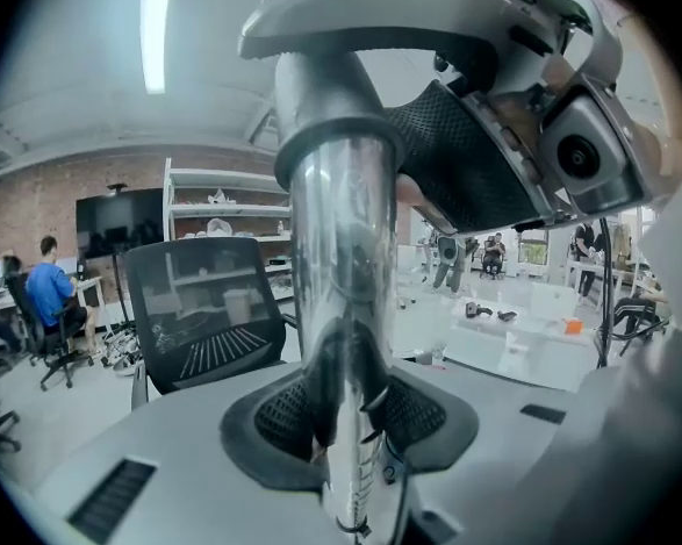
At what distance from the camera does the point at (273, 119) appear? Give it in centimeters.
Approximately 205.4 cm.
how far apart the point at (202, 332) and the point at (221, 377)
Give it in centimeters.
18.1 cm or so.
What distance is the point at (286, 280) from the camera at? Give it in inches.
Maybe 121.0 in.
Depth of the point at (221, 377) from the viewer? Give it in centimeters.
Estimated at 52.2 cm.
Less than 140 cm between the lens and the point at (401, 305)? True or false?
False.
